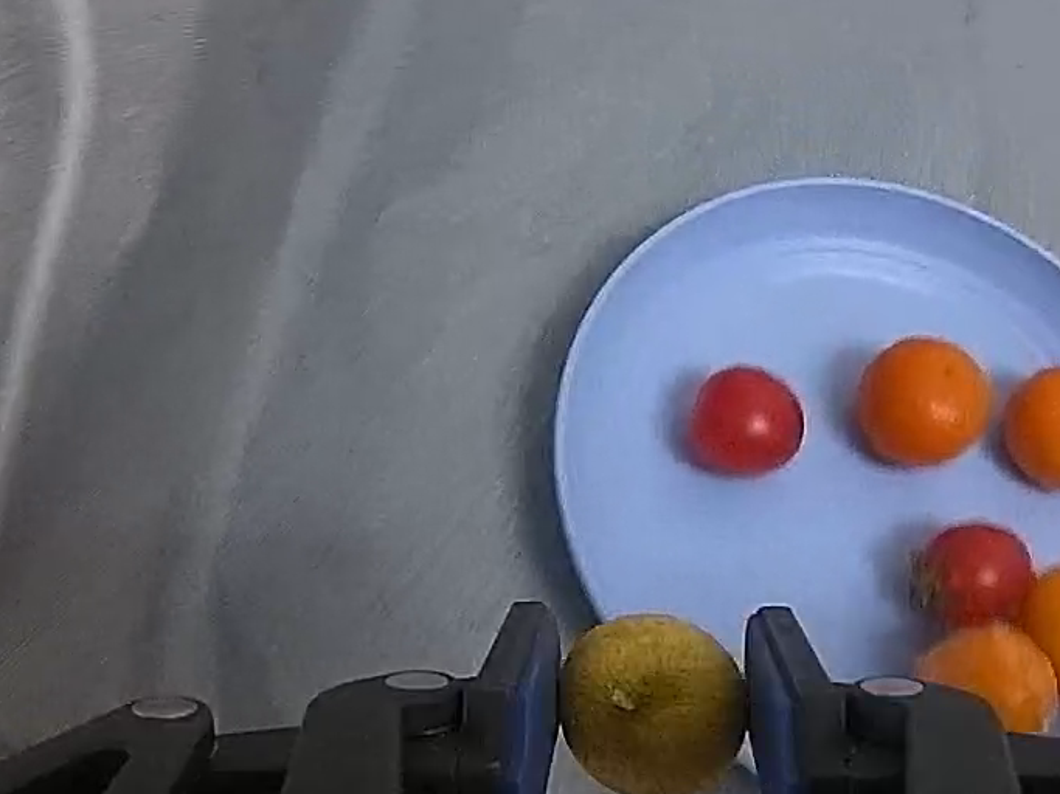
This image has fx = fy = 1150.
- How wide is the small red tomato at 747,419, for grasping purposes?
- 3.1 cm
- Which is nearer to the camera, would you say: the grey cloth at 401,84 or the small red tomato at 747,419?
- the small red tomato
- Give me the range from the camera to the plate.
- 35.6 cm
